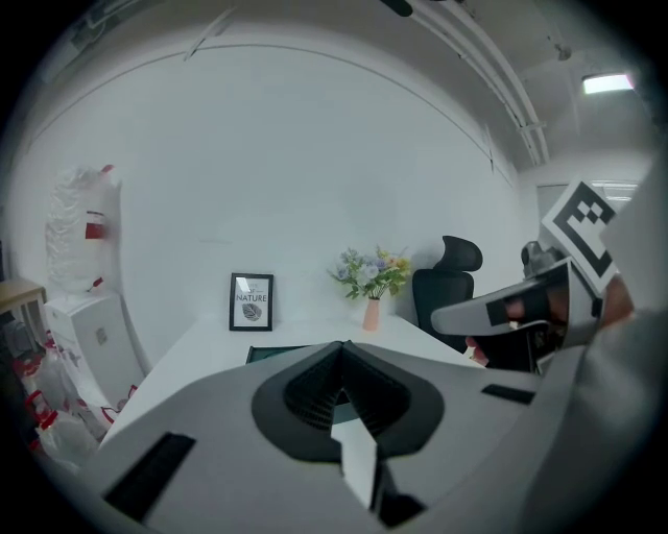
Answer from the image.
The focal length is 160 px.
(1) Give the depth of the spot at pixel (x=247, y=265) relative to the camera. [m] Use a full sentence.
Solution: The camera is separated from the spot at pixel (x=247, y=265) by 0.534 m.
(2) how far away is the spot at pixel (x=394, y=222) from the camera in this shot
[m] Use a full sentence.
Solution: The spot at pixel (x=394, y=222) sits 0.705 m from the camera.
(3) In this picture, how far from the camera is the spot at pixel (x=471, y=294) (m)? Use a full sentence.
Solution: The spot at pixel (x=471, y=294) lies at roughly 0.796 m from the camera.
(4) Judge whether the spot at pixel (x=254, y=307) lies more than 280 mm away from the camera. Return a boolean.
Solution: True
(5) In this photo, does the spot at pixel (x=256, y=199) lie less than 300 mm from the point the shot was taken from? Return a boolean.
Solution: False
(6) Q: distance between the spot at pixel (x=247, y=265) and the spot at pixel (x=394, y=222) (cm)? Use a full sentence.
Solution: The spot at pixel (x=247, y=265) and the spot at pixel (x=394, y=222) are 65.3 cm apart.
